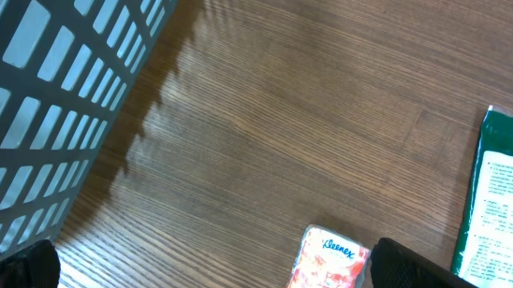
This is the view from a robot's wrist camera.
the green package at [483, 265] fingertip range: 30.4cm.
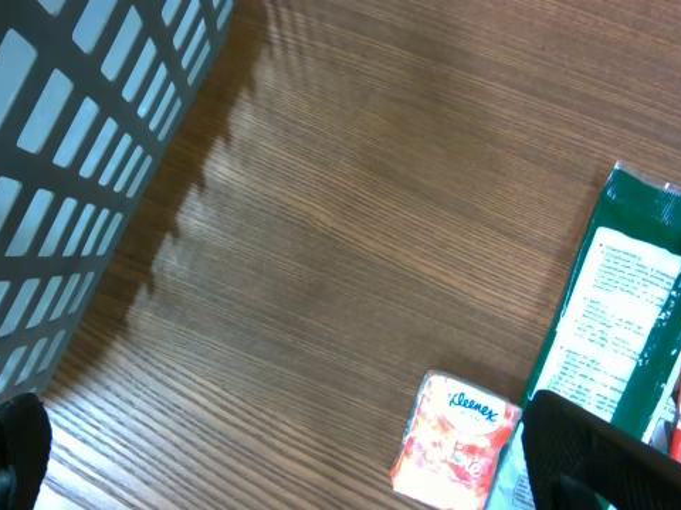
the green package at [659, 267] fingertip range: 29.2cm.
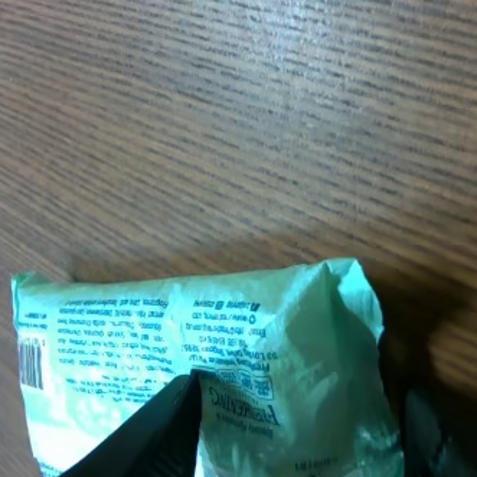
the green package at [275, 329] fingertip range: 2.1cm.
